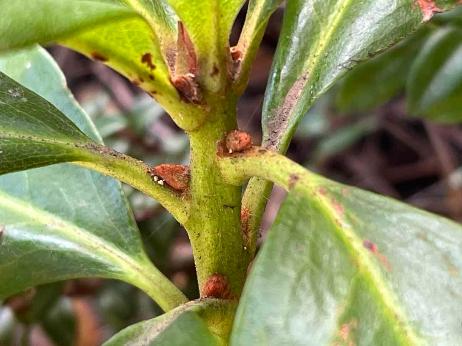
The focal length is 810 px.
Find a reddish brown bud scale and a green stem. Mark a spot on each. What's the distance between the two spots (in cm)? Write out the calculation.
Reddish brown bud scale: pixel (172, 175), depth ~ 9.6 cm
Green stem: pixel (216, 203), depth ~ 9.4 cm
Difference in the image plane ~ 0.6 cm
Depth difference = 9.6 - 9.4 = 0.2 cm
Straight-line distance = sqrt(difference in the image plane**2 + depth difference**2) = sqrt(0.6**2 + 0.2**2) = 0.6 cm
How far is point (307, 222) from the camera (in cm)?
8.2
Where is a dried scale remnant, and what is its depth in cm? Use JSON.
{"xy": [186, 69], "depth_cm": 9.2}
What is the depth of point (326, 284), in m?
0.080
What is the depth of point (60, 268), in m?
0.107
